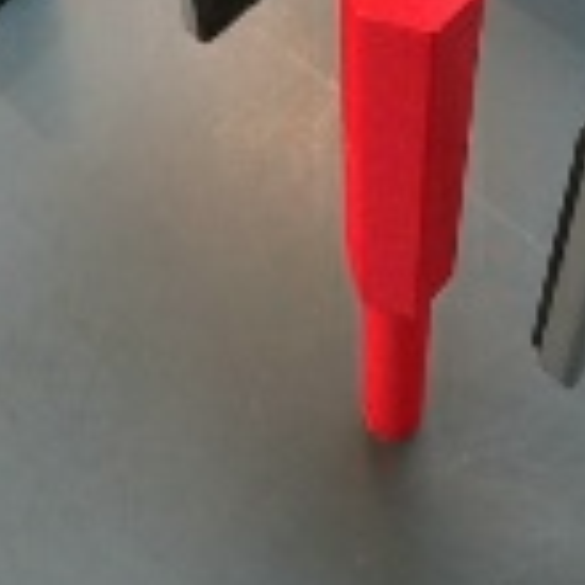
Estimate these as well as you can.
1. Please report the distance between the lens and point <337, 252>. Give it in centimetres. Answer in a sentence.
Point <337, 252> sits 22.4 centimetres from the camera.
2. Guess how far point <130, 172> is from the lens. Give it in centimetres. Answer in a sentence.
In this image, the depth of point <130, 172> is roughly 24.2 centimetres.
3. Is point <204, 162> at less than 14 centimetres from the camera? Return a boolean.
False
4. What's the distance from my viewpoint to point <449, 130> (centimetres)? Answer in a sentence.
Point <449, 130> appears at a camera distance of 13.2 centimetres.
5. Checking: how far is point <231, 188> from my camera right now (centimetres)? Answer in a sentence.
Along the camera's viewing axis, point <231, 188> is 23.6 centimetres out.
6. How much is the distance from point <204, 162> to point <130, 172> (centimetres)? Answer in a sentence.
Between point <204, 162> and point <130, 172>, the distance is 2.1 centimetres.
